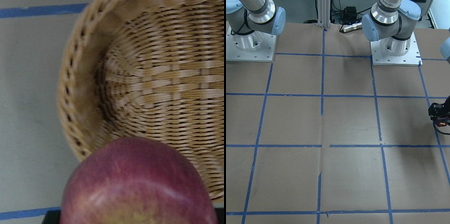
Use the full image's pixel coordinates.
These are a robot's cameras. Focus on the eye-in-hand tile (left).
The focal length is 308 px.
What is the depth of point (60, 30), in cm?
33.9
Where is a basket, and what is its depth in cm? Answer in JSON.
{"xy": [197, 78], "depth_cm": 35.0}
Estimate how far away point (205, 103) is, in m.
0.357
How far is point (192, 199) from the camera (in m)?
0.125
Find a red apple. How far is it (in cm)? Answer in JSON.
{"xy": [138, 217], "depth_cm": 12.0}
